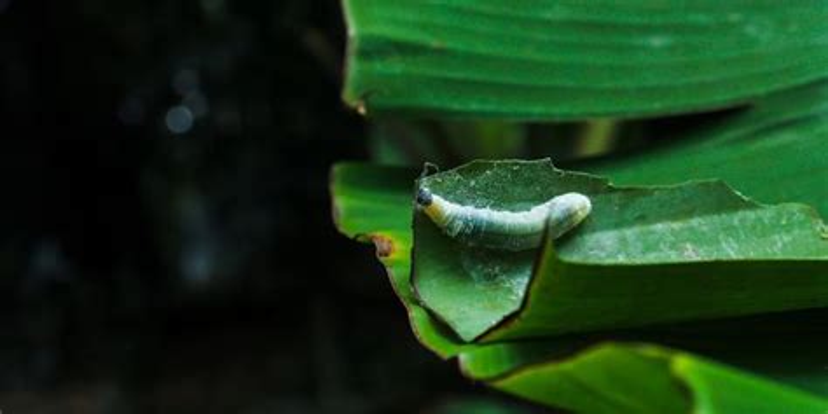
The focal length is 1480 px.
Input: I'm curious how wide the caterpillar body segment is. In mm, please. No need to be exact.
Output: 9
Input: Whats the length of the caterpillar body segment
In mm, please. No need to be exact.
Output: 40
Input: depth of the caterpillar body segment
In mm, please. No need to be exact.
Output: 361
